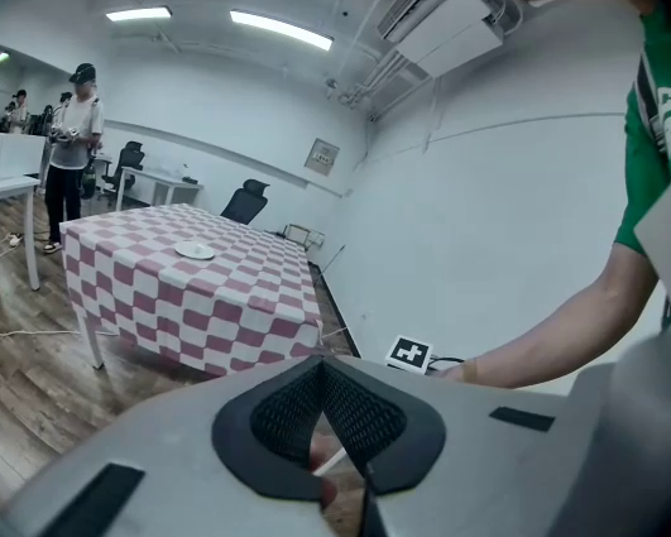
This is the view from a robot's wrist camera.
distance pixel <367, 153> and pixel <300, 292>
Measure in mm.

3314 millimeters.

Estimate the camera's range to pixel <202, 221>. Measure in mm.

958 millimeters.

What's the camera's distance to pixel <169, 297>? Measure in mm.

437 millimeters.

